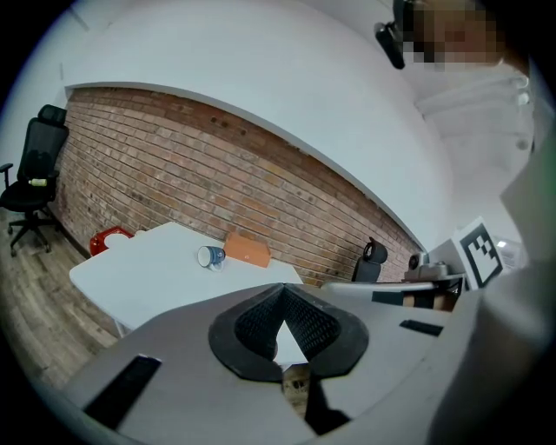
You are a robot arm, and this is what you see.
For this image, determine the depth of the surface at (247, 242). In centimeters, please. roughly 69.2 cm
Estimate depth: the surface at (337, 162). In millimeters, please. roughly 646 mm
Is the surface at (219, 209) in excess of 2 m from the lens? nope
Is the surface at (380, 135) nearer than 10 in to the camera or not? nope
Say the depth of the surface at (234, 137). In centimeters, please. roughly 63.0 cm
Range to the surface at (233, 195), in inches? roughly 27.1 in
